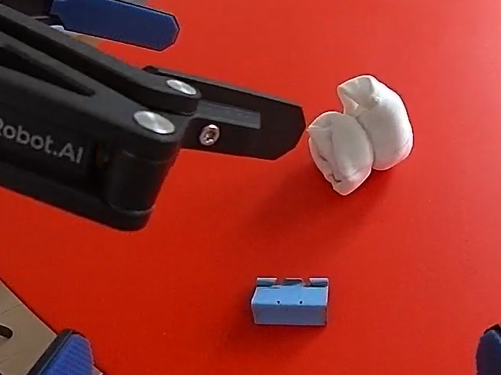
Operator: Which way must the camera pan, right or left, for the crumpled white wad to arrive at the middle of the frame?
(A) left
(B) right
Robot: (B) right
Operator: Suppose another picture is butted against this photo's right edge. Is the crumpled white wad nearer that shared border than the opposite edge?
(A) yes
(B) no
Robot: (A) yes
